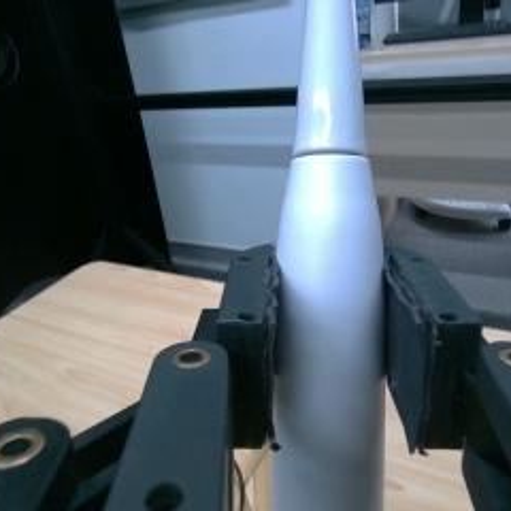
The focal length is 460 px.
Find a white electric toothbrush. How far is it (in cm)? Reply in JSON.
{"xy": [328, 248], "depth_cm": 9.5}
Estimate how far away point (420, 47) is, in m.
1.245
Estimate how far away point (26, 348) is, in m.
0.490
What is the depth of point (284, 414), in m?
0.097
